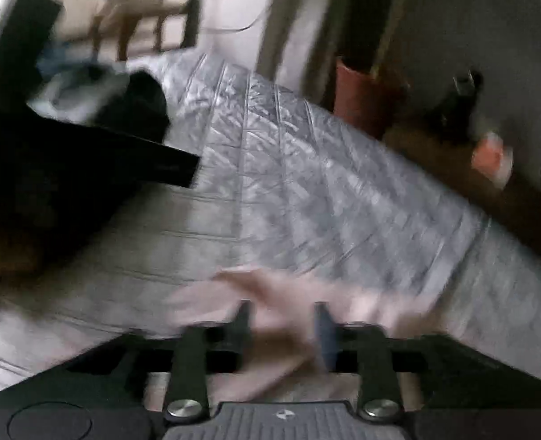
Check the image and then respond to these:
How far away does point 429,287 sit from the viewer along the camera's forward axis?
0.919 feet

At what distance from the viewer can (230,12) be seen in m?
1.029

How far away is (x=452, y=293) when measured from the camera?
0.920 feet

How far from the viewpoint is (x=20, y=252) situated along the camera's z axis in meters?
0.203

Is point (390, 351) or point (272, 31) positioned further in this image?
point (272, 31)

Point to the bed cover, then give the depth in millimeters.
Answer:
(309, 184), 356 millimeters

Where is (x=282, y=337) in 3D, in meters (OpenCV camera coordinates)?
(0.007, 0.072, 0.197)

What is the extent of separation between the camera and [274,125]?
1.443 feet

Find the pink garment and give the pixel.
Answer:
(286, 291)

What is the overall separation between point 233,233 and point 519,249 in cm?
37.1

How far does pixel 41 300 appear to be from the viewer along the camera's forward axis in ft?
0.662

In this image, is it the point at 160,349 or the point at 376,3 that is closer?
the point at 160,349

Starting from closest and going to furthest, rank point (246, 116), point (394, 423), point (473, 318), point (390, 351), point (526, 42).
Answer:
point (394, 423) < point (390, 351) < point (473, 318) < point (246, 116) < point (526, 42)

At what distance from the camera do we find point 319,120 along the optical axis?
18.84 inches

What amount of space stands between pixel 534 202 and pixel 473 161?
0.255 metres

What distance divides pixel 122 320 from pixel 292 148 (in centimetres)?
28.3

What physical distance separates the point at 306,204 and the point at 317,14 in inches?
36.93

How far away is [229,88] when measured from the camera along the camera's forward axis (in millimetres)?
510

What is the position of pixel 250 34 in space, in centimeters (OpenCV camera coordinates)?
(-7.7, -66.3, 106.3)
